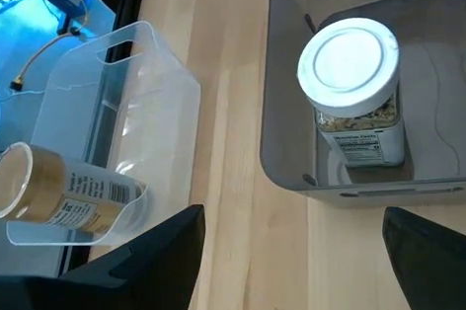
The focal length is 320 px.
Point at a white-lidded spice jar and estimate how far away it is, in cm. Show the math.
Position in the image: (348, 72)
Endpoints: (306, 95), (398, 90)
Apparent size = √((398 - 306)² + (95 - 90)²) = 92 px
Actual size ≈ 4.1 cm
Depth = focal length · actual size / apparent size = 320 · 4.1 / 92 = 14.3 cm
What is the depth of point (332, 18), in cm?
29.0
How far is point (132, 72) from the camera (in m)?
0.399
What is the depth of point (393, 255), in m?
0.098
